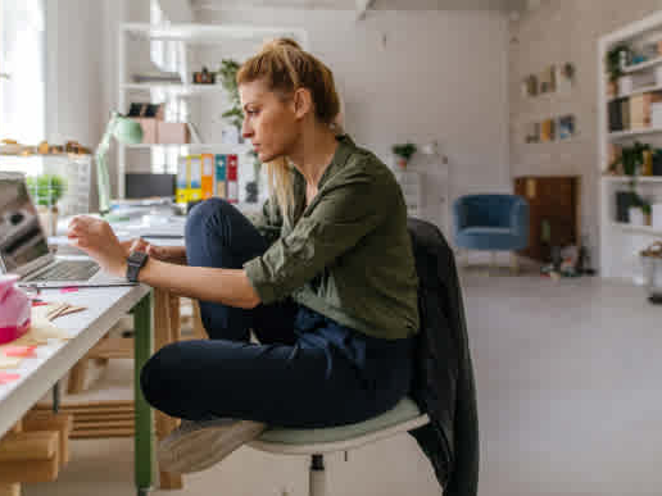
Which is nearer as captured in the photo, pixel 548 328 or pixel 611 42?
pixel 548 328

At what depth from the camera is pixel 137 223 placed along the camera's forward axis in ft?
7.87

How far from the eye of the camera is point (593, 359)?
3.00 metres

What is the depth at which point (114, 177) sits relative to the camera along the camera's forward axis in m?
3.77

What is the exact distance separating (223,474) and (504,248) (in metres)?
4.69

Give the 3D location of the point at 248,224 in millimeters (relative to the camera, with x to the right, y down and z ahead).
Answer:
(-196, -54, 1299)

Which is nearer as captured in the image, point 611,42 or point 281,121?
point 281,121

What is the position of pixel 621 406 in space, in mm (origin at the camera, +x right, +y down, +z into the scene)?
(1148, 634, 2345)

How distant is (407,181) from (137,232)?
5.46 m

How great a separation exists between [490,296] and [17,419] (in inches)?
182

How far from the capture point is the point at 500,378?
8.83ft

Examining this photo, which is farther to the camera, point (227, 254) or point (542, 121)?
point (542, 121)

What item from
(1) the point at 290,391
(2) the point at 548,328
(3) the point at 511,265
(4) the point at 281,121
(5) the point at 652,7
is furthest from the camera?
(3) the point at 511,265

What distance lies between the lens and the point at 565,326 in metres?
3.76

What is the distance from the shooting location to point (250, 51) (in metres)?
5.93

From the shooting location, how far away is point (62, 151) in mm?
2113

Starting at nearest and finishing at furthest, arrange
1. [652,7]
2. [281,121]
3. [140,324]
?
[281,121] → [140,324] → [652,7]

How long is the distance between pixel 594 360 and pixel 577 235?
11.5ft

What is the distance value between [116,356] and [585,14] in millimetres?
5990

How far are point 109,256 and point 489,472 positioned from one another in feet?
4.49

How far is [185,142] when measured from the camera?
364 cm

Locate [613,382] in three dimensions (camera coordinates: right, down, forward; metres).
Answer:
(1.26, 0.60, 2.63)

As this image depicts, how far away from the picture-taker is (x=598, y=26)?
19.1ft
